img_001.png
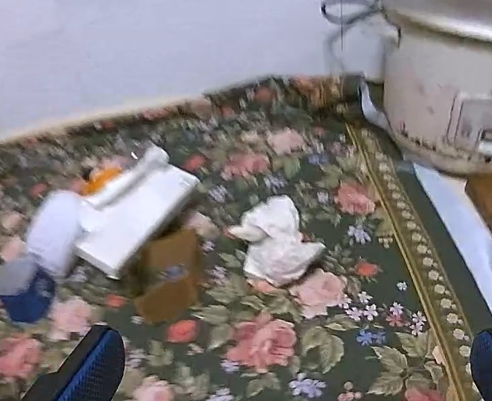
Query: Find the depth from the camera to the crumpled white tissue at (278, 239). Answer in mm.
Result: roughly 386mm
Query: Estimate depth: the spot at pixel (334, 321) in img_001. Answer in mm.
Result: roughly 358mm
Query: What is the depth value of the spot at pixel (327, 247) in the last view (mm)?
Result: roughly 429mm
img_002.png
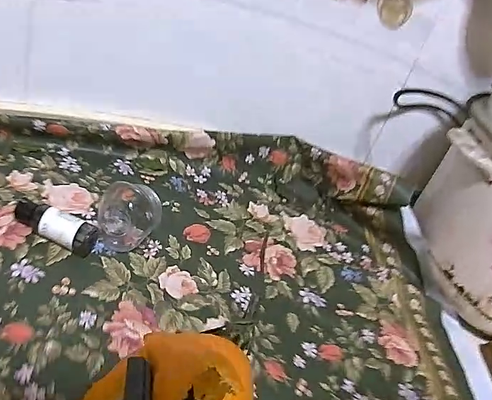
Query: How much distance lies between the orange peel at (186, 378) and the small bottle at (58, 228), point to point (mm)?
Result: roughly 277mm
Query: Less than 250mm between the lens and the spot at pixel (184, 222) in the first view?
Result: no
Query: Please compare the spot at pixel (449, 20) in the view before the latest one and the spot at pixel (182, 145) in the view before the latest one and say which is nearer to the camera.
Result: the spot at pixel (449, 20) in the view before the latest one
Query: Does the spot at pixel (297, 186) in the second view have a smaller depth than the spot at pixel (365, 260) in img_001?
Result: no
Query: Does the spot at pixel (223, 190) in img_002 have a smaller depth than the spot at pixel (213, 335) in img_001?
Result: no
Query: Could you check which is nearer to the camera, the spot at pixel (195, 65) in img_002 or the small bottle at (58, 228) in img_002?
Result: the small bottle at (58, 228) in img_002
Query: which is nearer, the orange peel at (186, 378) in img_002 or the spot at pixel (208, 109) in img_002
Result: the orange peel at (186, 378) in img_002
